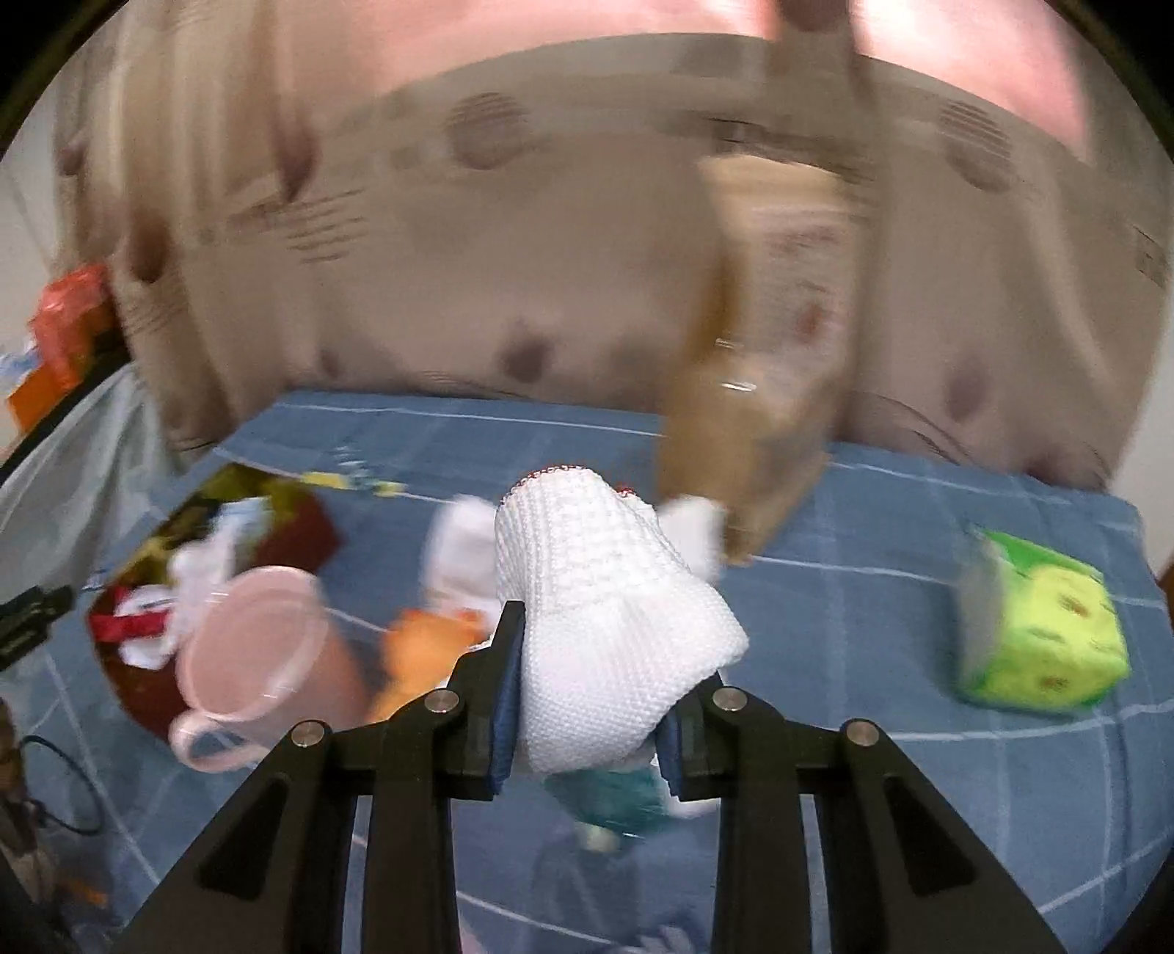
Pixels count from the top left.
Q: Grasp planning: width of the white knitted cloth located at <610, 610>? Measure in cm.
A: About 4.6 cm across.
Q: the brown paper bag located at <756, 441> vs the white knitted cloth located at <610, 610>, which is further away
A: The brown paper bag sits farther back.
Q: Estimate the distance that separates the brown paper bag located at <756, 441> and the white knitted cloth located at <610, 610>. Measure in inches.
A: My estimate is 6.3 in.
